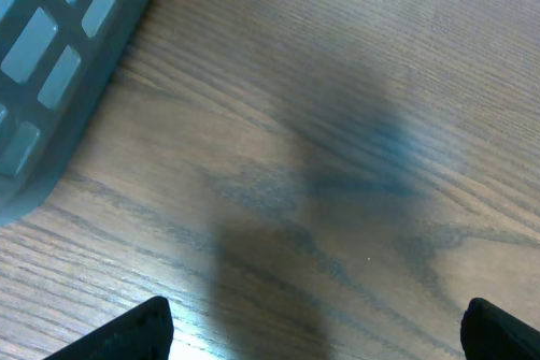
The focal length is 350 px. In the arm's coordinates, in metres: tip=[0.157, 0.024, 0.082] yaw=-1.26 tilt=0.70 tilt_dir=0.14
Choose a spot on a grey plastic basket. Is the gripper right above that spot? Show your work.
Grey plastic basket: at (45, 43)
Going straight down, the gripper lands at: (286, 297)
Error right in the image ≈ -0.099 m
Error up in the image ≈ 0.096 m
Image right, in the arm's axes = (cos(yaw), sin(yaw)) = (cos(-1.26), sin(-1.26)) = (0.306, -0.952)
Image up, in the arm's axes = (-sin(yaw), cos(yaw)) = (0.952, 0.306)
Move = error right × image right + error up × image up = -0.099 × (0.306, -0.952) + 0.096 × (0.952, 0.306) = (0.061, 0.124) m
New position = tip + move = (0.157, 0.024) + (0.061, 0.124) = (0.218, 0.148) m
Distance to move = √(0.061² + 0.124²) = 0.138 m
Lined up (within 0.02 m)? 0.138 ≥ 0.02, so no
